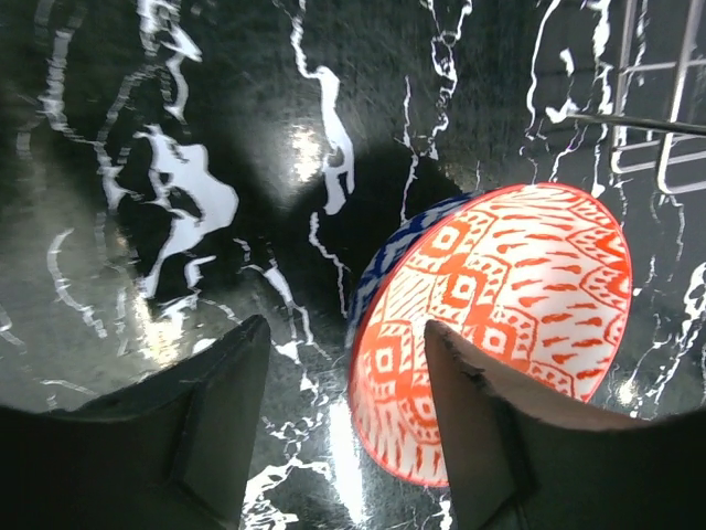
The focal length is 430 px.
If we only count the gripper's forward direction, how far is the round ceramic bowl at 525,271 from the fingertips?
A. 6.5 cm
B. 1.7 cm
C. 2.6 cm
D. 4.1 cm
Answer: D. 4.1 cm
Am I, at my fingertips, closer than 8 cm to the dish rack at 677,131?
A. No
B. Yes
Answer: A. No
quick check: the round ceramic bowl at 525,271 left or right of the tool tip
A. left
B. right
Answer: B. right
